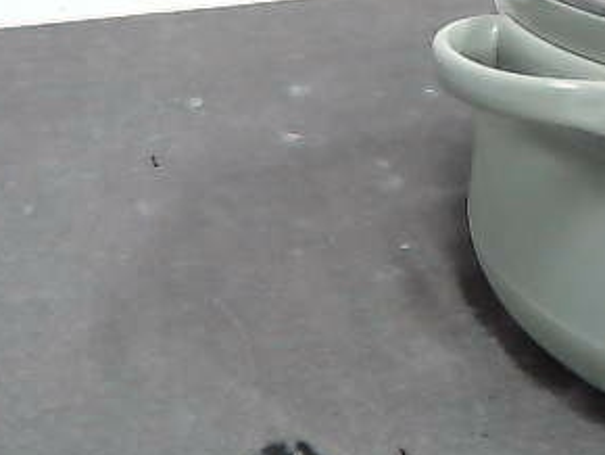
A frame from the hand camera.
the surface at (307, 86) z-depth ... 602 mm
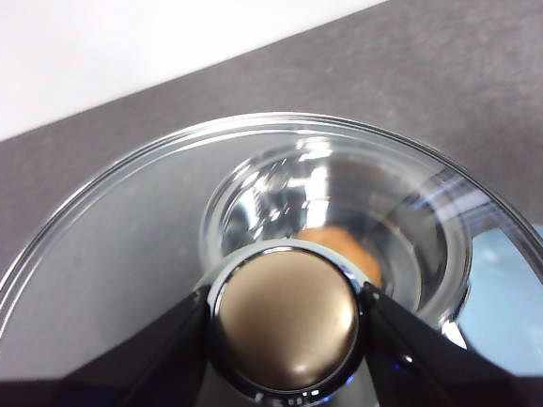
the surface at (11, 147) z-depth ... 701 mm
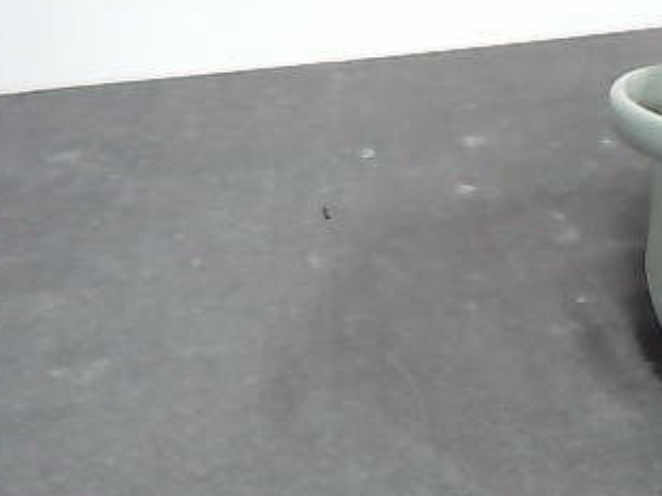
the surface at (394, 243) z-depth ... 483 mm
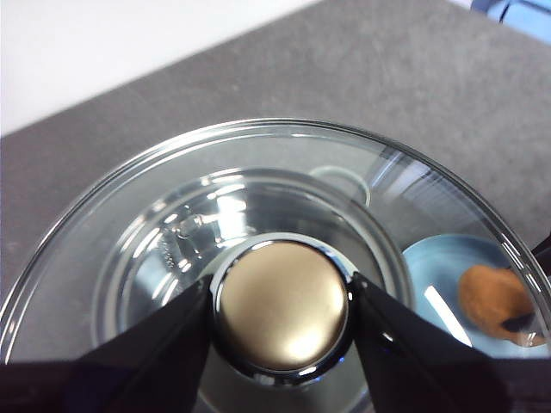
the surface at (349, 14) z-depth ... 829 mm
